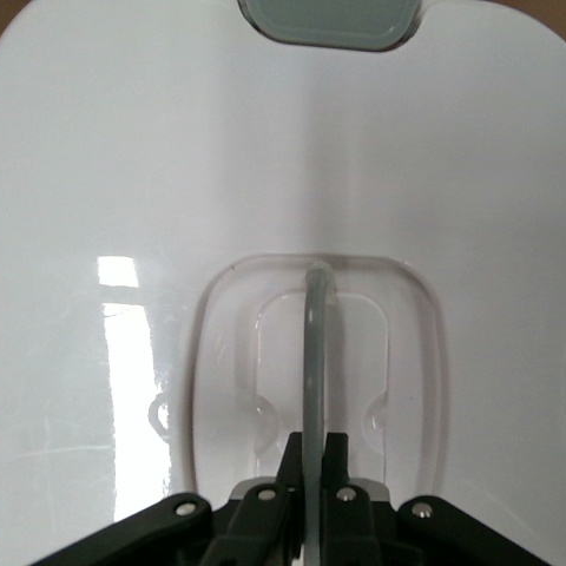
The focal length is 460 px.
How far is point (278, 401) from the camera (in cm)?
21.9
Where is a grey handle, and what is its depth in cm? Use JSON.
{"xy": [316, 354], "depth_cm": 18.6}
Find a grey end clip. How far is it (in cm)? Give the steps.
Position in the image: (328, 21)
Opposite edges: (252, 25), (416, 25)
Apparent size = 416 − 252 = 164 px
Real size ≈ 7.9 cm
Distance from the camera = focal length × real size ÷ apparent size = 460 × 7.9 ÷ 164 = 22.2 cm
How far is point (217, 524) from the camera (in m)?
0.111
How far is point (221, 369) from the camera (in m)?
0.219
